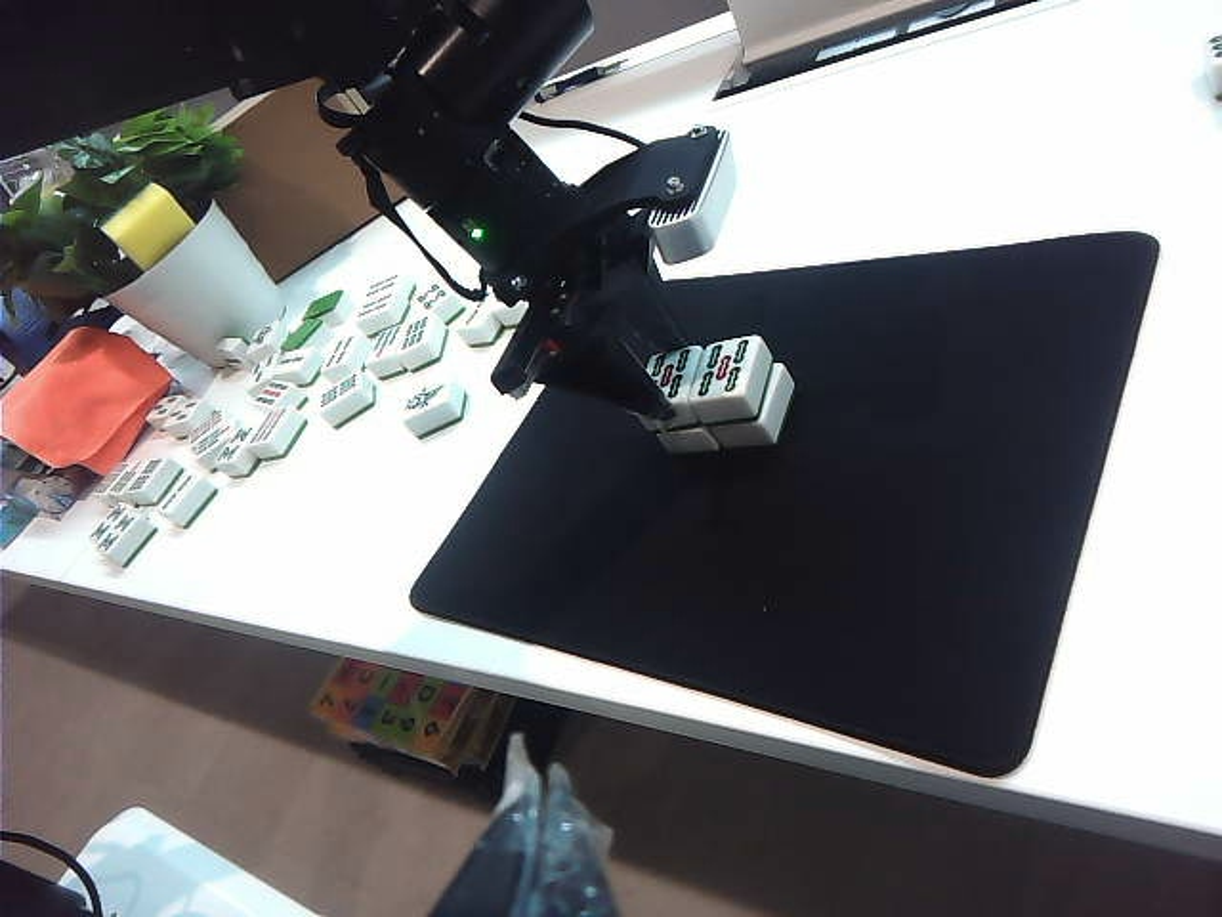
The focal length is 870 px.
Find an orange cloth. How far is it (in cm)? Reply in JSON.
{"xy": [79, 409], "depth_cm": 93.9}
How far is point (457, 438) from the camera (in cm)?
64.5
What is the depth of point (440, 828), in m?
1.36
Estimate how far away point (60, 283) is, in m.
0.92
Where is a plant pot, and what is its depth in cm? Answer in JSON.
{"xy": [210, 291], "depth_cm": 94.9}
